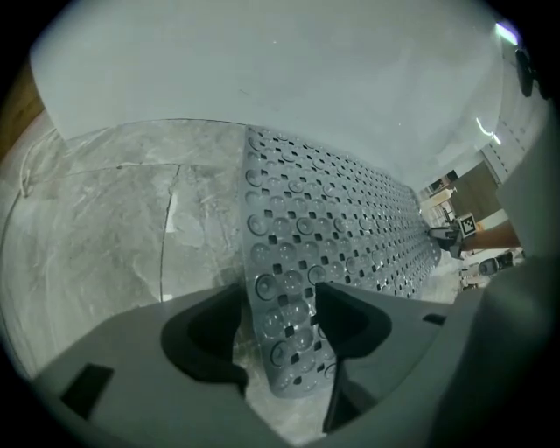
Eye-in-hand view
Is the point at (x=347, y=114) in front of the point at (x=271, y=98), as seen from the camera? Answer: No
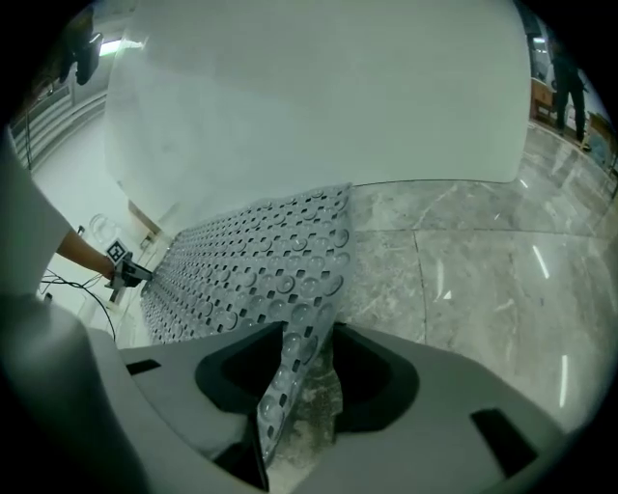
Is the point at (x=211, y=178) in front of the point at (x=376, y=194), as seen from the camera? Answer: No
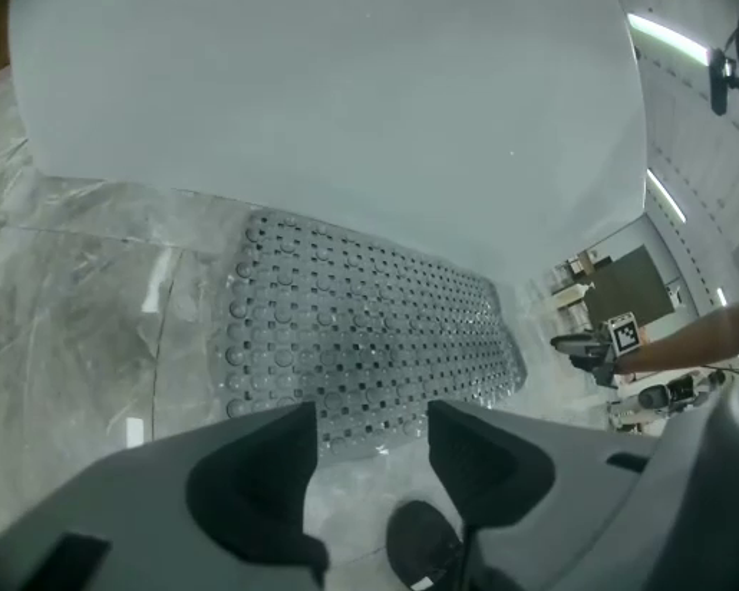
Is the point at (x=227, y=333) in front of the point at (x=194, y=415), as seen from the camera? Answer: No
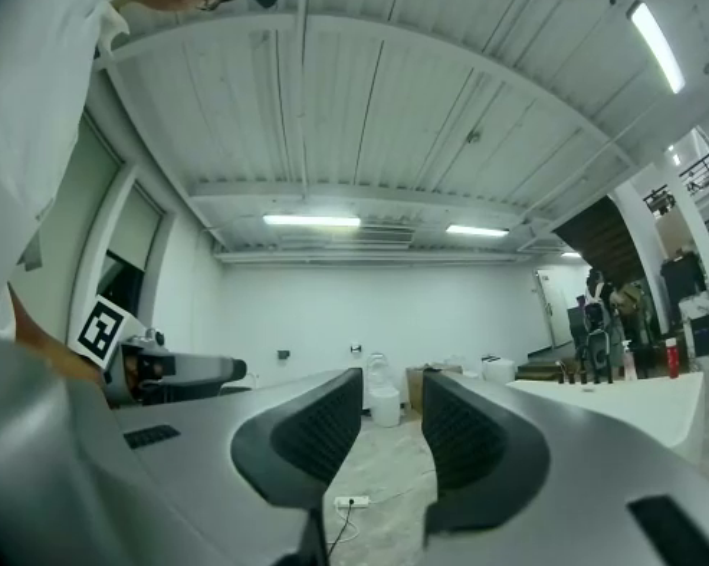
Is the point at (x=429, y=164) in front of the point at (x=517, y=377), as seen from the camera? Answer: Yes
